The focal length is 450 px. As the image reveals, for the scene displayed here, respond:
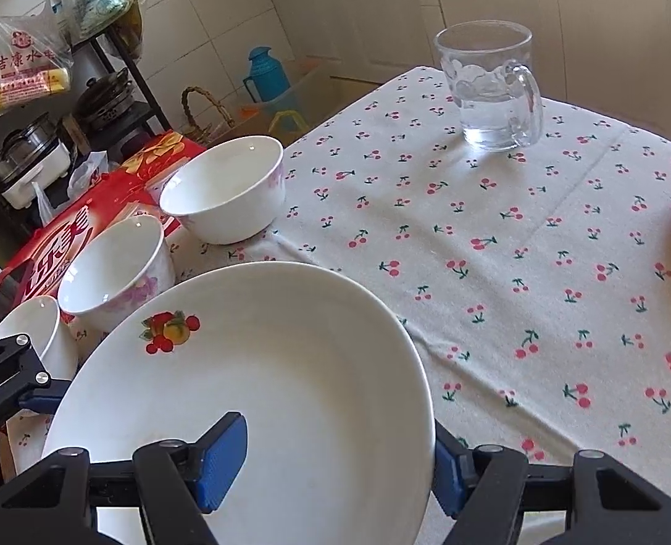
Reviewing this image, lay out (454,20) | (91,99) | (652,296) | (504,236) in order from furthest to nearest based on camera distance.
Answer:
(91,99), (454,20), (504,236), (652,296)

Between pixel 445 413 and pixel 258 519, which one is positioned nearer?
pixel 258 519

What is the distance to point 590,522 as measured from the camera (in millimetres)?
57

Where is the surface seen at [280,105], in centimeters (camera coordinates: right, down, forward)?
(-19.7, -61.1, 159.5)

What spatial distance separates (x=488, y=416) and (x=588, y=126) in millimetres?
290

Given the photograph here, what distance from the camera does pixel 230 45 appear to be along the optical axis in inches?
65.55

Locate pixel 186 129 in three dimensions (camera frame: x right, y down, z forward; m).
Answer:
(-0.580, -0.574, 1.690)

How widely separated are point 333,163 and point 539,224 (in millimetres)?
203

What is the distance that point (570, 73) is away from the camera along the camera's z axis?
3.192 ft

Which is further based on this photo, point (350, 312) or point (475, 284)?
point (475, 284)

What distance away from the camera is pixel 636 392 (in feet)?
0.653

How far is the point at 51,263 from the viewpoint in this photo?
0.562 meters

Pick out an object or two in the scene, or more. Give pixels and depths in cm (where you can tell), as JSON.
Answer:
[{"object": "cherry-print tablecloth", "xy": [563, 291], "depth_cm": 25.7}, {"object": "glass mug", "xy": [492, 87]}]

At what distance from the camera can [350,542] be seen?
0.122 m

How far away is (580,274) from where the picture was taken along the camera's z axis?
0.261 meters

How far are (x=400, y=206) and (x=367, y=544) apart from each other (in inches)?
10.62

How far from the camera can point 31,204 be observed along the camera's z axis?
113.8 cm

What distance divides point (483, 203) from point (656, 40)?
33.02 inches
